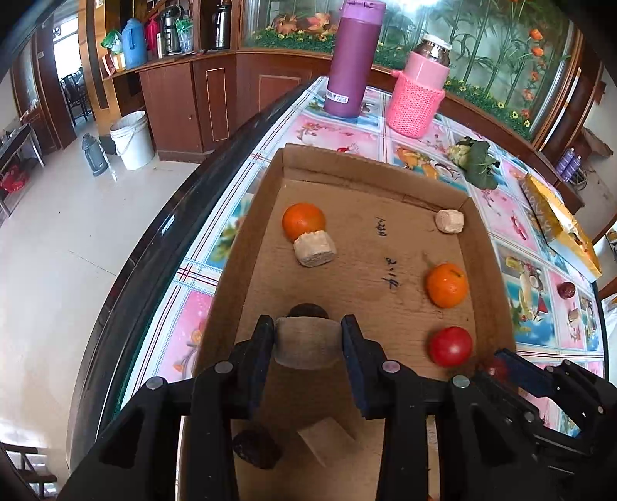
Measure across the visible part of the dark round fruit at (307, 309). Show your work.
Real span ≈ 2.1 cm
Edges: (290, 309), (325, 311)
Span in pixels = √((325 − 290)² + (311 − 309)²) = 35 px
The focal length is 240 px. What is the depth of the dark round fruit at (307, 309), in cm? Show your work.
Depth = focal length × real span / span in pixels = 240 × 2.1 / 35 = 14.4 cm
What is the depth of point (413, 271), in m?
0.184
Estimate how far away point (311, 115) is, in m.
0.320
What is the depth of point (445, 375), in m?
0.138
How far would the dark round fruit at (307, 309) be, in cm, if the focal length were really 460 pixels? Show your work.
Depth = focal length × real span / span in pixels = 460 × 2.1 / 35 = 27.6 cm
